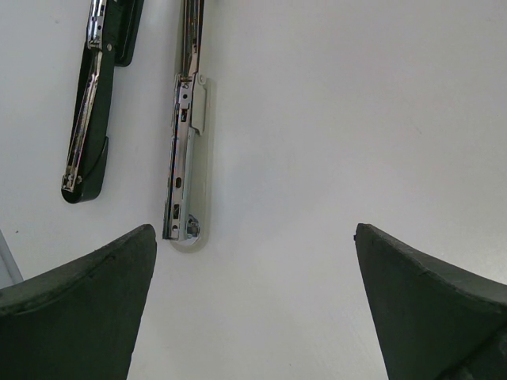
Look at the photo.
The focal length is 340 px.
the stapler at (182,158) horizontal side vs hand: left
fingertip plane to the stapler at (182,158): 11.7 centimeters
